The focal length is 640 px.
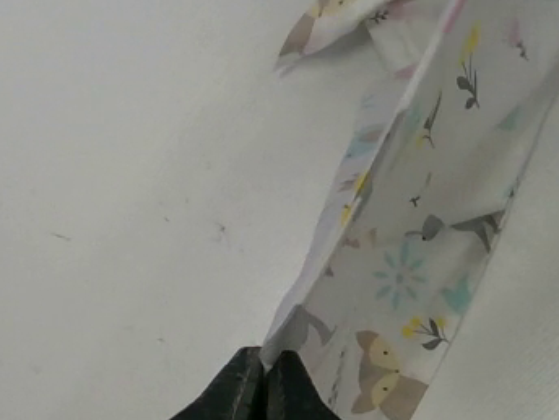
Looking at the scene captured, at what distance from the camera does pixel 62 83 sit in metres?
0.512

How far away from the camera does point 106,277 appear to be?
0.488 m

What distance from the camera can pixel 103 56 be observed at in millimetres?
503

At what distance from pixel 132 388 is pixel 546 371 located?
0.977 feet

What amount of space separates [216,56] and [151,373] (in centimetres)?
23.9

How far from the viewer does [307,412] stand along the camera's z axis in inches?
3.86

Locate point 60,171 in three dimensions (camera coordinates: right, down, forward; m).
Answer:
(-0.170, -0.029, 0.506)

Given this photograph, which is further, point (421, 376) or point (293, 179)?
point (293, 179)

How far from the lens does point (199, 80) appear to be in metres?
0.480

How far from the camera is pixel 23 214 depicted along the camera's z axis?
1.681 ft

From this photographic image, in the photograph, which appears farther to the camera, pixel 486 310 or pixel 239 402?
pixel 486 310

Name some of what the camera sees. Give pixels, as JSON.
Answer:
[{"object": "cloth", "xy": [462, 183]}]

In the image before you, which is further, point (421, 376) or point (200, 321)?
point (200, 321)

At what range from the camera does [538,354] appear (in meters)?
0.399

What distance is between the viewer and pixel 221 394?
108 millimetres

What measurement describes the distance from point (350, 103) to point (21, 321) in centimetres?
30.8

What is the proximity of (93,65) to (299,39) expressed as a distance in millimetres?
163

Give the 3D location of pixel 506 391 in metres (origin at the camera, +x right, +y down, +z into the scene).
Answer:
(0.149, 0.118, 0.402)
